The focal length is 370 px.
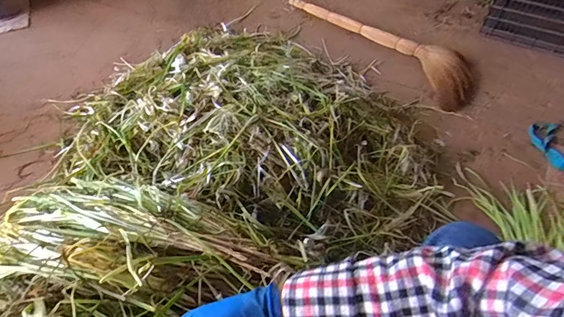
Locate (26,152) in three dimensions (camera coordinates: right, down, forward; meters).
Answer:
(-0.807, -0.018, 1.109)

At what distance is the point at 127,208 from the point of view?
624 mm

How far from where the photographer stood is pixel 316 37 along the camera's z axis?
1.51 metres

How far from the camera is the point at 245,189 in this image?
2.951ft

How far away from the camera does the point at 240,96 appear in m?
1.03

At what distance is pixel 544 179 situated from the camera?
105.2 centimetres

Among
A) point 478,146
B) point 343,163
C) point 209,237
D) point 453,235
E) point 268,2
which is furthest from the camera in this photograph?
point 268,2

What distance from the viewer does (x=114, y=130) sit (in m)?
1.01

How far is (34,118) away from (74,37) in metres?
0.56

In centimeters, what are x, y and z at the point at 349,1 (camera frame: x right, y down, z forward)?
(31.4, -73.5, 173.7)

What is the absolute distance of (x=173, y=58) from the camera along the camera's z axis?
3.824 ft

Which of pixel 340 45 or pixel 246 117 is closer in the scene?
pixel 246 117

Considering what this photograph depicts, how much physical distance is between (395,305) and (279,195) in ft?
1.87

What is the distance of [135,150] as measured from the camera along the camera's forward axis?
3.325 ft

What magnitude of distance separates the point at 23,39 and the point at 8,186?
34.41 inches

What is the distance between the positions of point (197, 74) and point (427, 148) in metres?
0.73

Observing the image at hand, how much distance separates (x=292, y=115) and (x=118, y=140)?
492mm

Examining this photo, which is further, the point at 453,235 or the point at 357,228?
the point at 357,228

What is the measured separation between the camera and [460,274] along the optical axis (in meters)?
0.33

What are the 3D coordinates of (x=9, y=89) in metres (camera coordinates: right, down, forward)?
(-1.062, -0.267, 1.362)

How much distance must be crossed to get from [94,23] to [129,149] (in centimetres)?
98.3

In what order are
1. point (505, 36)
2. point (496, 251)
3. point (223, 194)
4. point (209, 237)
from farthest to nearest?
point (505, 36), point (223, 194), point (209, 237), point (496, 251)

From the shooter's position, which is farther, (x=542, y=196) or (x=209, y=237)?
(x=542, y=196)
